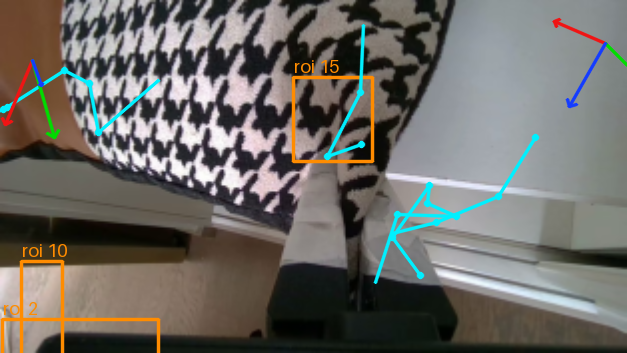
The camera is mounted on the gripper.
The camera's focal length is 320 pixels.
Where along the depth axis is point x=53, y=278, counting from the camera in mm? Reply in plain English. Around 1313 mm.
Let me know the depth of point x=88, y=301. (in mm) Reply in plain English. Close to 1179 mm.
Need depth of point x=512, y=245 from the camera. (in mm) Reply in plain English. Its depth is about 528 mm.
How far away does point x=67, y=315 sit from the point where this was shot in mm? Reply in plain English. Depth: 1224 mm.
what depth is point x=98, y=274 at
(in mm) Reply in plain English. 1178 mm or so.
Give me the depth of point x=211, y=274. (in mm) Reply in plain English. Looks like 924 mm.
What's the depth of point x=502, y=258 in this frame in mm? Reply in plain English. It's about 535 mm away.
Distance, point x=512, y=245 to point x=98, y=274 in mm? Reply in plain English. It comes to 1340 mm.
